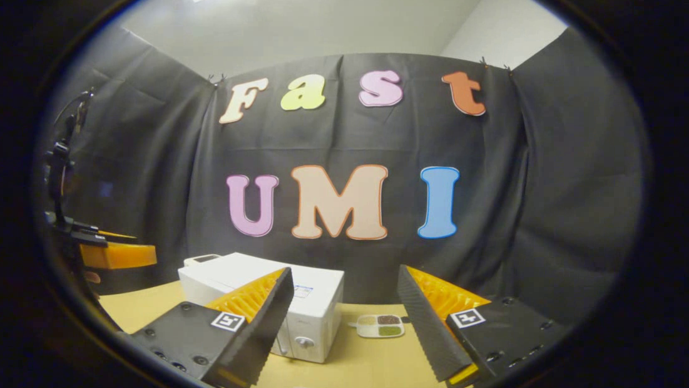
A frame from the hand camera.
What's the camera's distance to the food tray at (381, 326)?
53.3 centimeters.

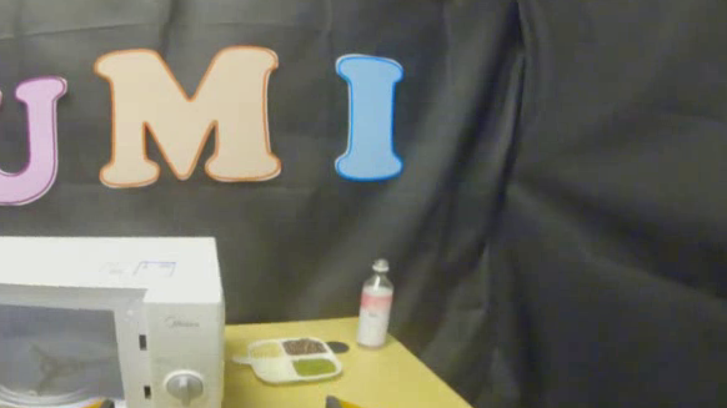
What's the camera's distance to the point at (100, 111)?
64.0 centimeters.

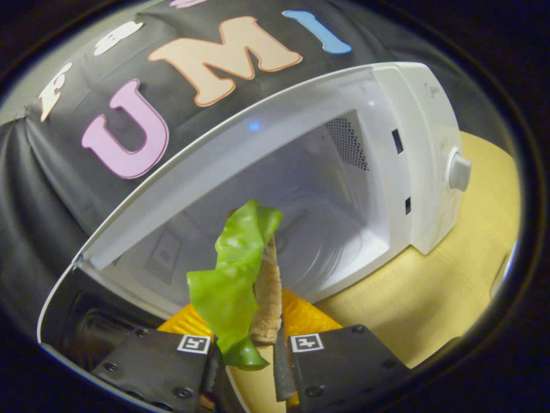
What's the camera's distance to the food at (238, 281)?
7.8 centimeters.

